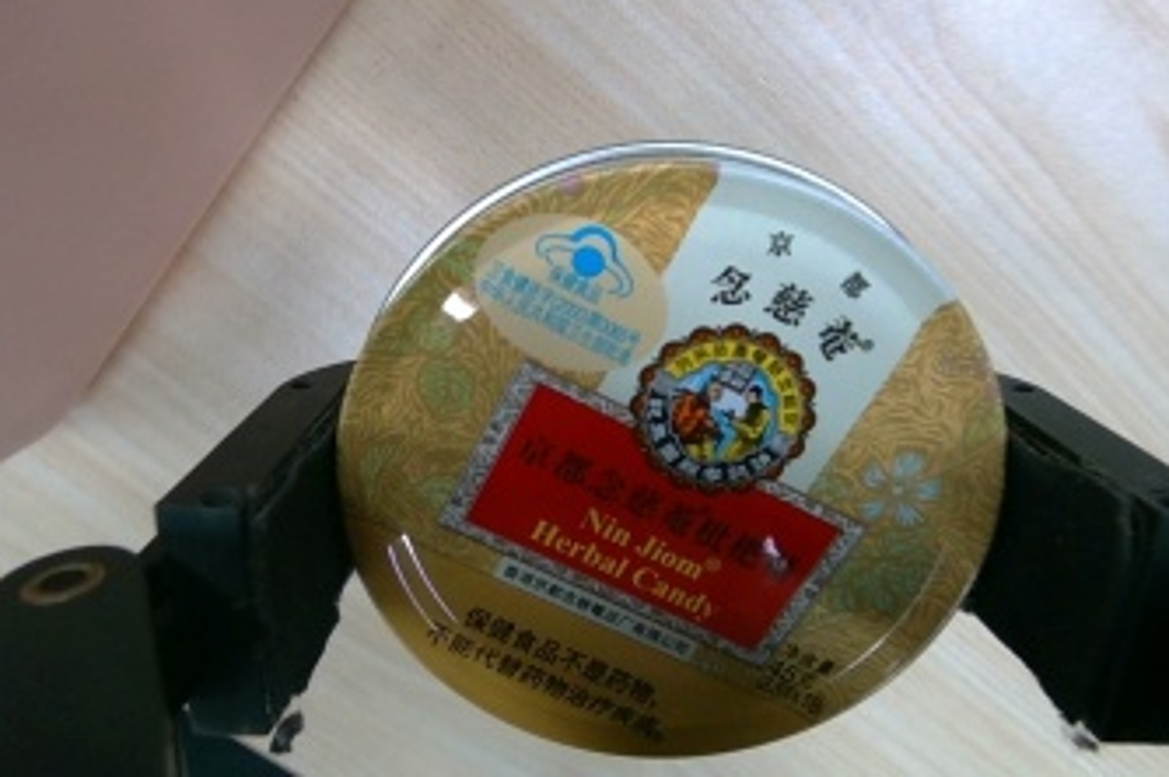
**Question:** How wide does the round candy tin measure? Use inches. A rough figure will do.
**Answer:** roughly 2 inches

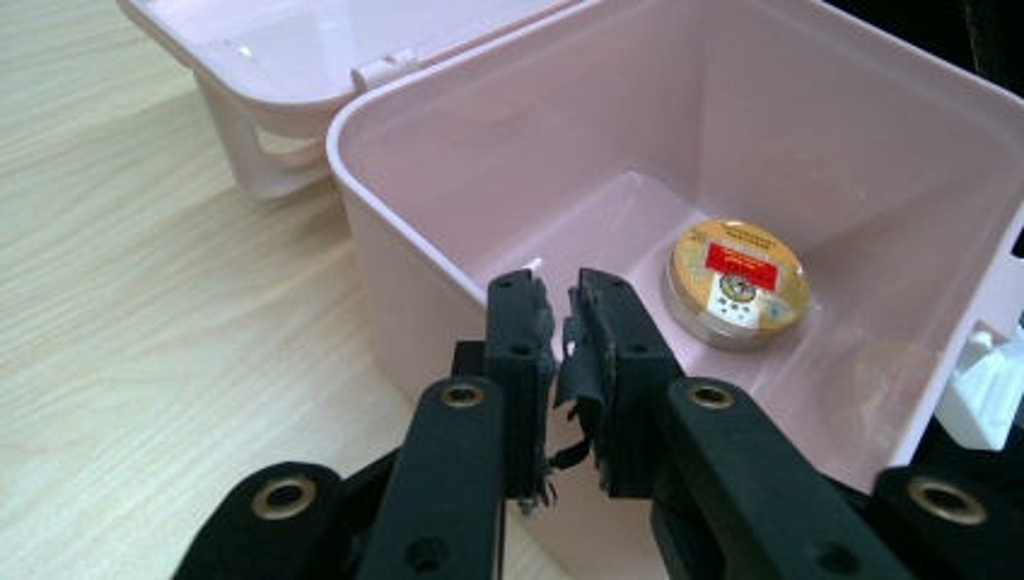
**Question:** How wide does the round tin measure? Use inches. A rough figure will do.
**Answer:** roughly 3 inches

